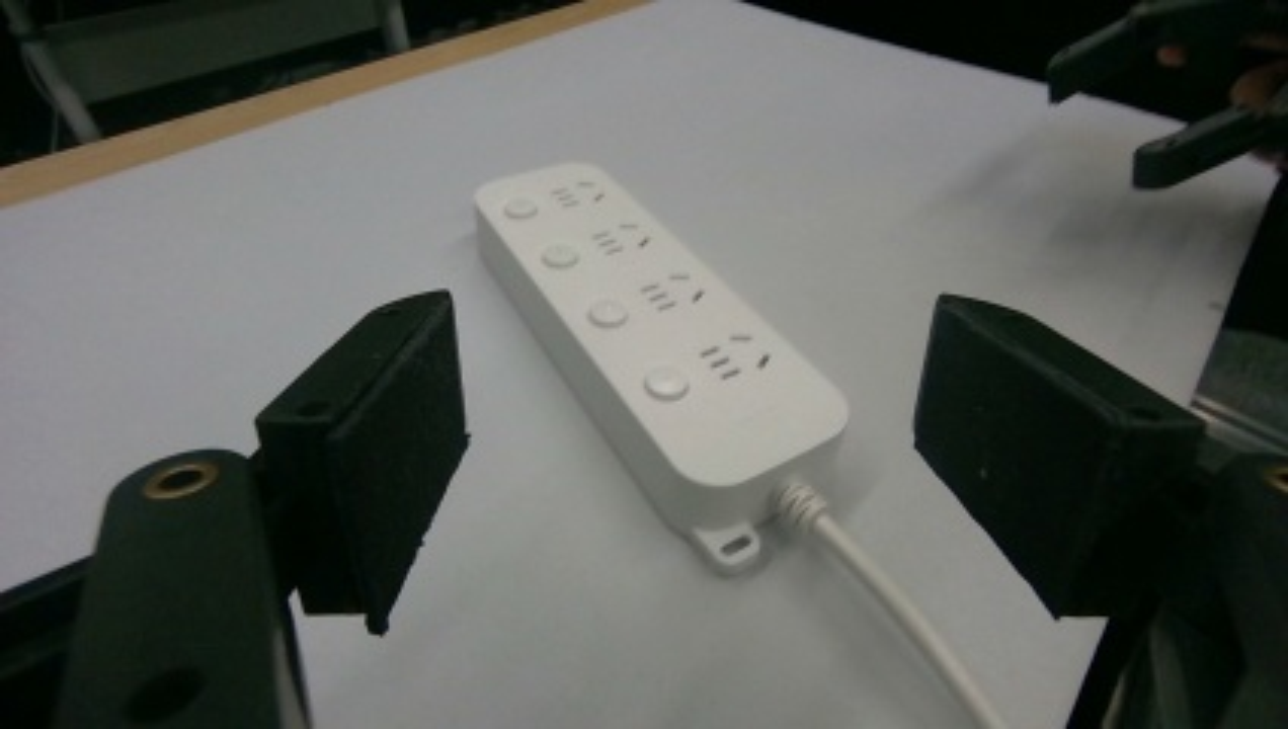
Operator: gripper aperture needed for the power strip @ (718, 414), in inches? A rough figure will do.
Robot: 3 in
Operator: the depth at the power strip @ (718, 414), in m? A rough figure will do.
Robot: 0.22 m
